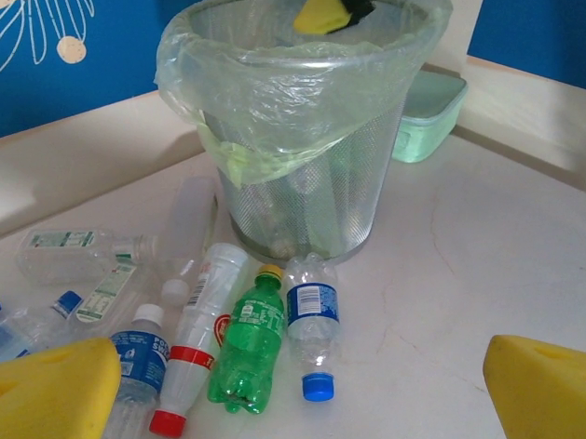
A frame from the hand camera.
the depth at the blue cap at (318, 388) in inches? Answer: 13.5 in
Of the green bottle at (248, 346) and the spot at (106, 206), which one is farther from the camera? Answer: The spot at (106, 206)
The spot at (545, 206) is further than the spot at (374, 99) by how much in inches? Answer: 10.2 in
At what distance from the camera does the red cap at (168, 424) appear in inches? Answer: 12.9 in
